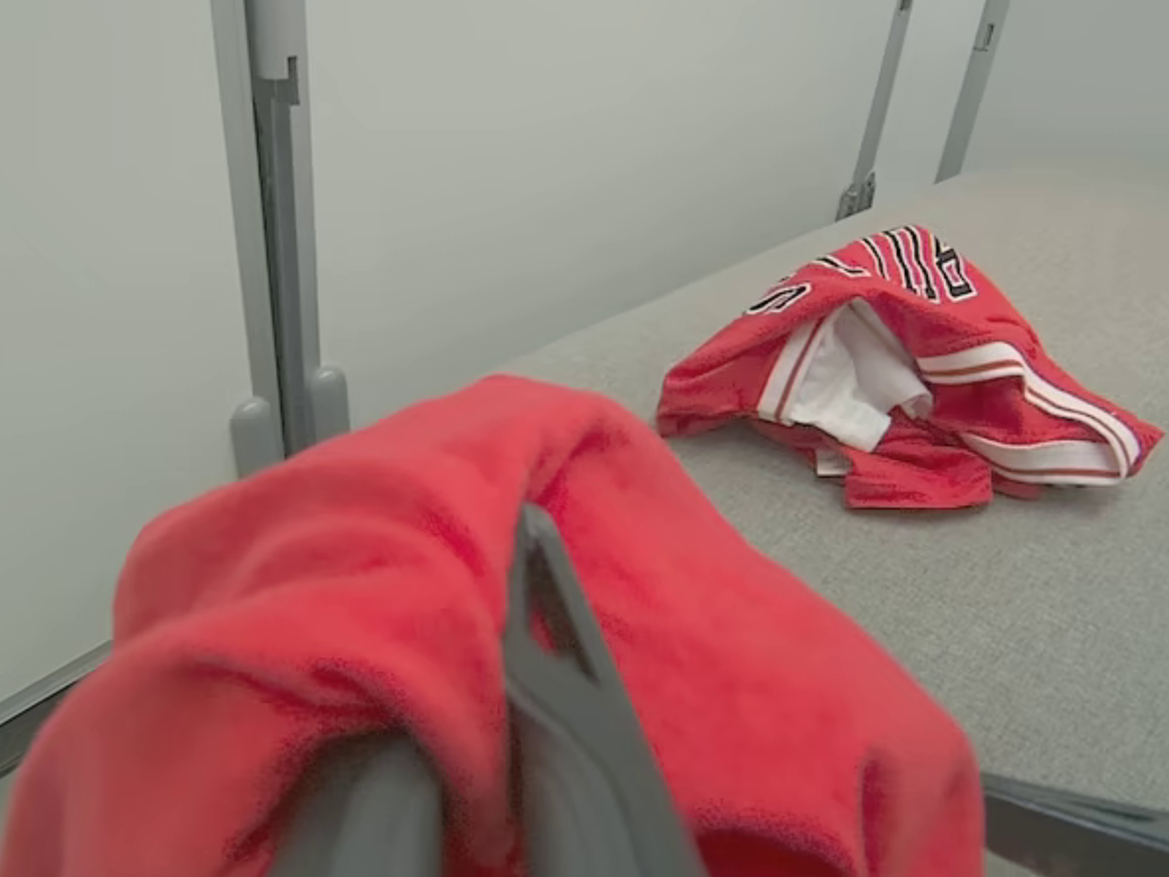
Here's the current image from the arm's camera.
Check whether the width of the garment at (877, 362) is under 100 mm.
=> nope
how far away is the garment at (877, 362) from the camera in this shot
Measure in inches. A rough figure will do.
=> 19
